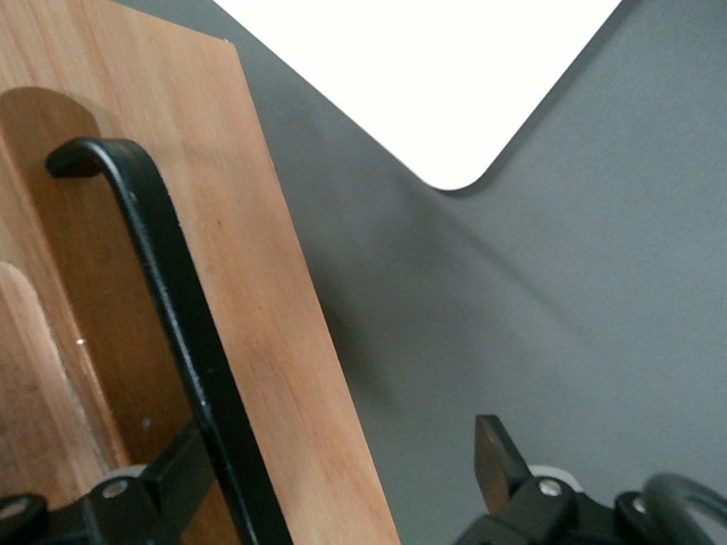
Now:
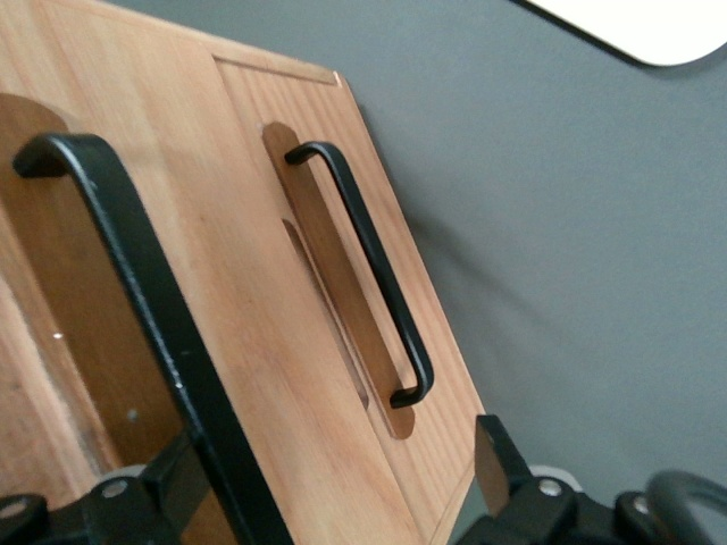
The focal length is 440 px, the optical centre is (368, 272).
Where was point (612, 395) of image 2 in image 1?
[413, 433]
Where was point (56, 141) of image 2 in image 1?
moved
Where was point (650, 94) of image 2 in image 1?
[438, 205]
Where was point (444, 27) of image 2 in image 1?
[299, 124]
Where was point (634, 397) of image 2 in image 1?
[428, 436]
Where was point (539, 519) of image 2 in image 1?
on the gripper
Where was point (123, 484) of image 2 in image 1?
on the gripper
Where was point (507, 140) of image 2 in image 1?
[341, 221]
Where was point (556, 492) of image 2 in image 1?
on the gripper
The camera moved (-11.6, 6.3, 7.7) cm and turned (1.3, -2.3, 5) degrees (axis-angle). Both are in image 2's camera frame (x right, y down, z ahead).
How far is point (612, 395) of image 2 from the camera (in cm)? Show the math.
Match in image 1: (413, 433)
Lens distortion: small
Without the rotation = (413, 433) rotated by (-1.3, 2.3, -5) degrees = (446, 440)
Shift in x = 446 - 612 = -166 px
Pixels from centre = 446 - 368 = 78 px
Depth = (focal length × move right - pixels from centre × move ahead) / shift = (440 × (-11.6) - 78 × 7.7) / (-166) = (-5104 - 600.6) / (-166) = -5704.6 / (-166) = 34.4 cm
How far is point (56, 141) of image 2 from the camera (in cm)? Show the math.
Match in image 1: it moved, so can't triangulate
Depth ≈ 10.6 cm
